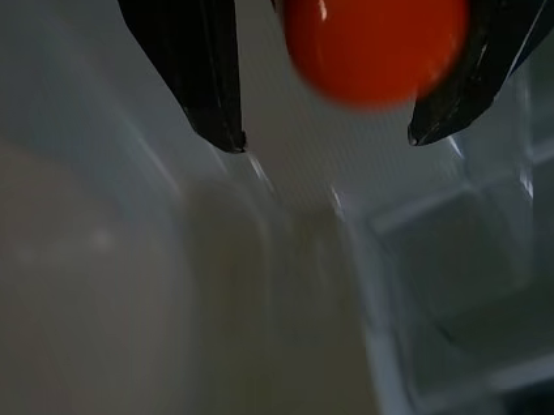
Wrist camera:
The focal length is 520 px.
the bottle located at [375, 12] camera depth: 65 millimeters
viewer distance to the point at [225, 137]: 95 millimeters
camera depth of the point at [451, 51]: 69 millimeters
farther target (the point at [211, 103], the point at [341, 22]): The point at [211, 103]
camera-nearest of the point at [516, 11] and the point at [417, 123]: The point at [516, 11]
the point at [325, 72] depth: 68 millimeters
